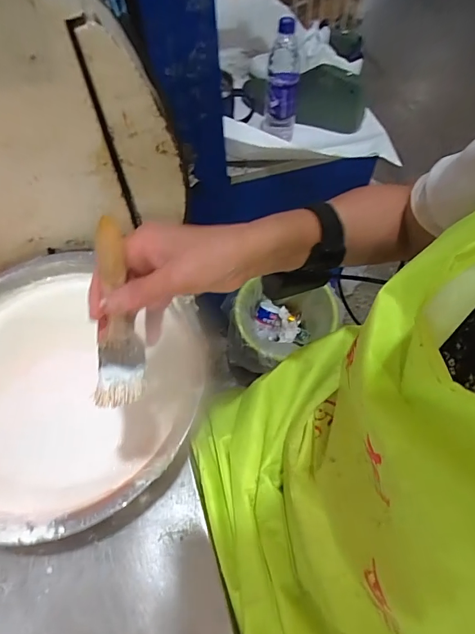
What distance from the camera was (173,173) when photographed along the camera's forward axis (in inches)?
20.23

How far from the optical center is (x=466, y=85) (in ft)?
4.70

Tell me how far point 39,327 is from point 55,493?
0.711 feet

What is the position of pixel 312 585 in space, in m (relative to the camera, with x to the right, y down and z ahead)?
(0.073, 0.262, 0.396)

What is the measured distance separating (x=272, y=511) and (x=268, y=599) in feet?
0.25

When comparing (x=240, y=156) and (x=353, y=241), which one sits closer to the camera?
(x=353, y=241)

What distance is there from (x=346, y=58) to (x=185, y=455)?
92.0 centimetres

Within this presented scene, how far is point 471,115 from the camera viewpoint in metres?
1.54

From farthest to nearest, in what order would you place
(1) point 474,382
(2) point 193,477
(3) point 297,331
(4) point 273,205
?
(3) point 297,331 → (4) point 273,205 → (2) point 193,477 → (1) point 474,382

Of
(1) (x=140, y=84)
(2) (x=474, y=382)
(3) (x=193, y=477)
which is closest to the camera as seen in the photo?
(2) (x=474, y=382)

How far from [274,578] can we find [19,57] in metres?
0.54

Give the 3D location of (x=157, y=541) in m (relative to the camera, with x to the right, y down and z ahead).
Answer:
(-0.087, 0.244, 0.442)

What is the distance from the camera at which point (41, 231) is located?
52.7cm

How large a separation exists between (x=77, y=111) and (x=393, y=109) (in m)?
1.32

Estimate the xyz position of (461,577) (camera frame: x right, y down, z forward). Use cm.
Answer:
(9.4, 10.9, 17.0)

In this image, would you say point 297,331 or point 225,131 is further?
point 297,331

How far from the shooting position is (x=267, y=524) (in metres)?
0.43

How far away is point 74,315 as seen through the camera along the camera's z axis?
551 millimetres

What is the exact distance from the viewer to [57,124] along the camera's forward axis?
0.41m

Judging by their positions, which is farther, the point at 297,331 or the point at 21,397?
the point at 297,331

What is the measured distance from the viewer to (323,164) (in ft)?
2.78

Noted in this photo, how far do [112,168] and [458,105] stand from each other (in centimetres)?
152.5

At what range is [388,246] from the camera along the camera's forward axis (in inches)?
15.43
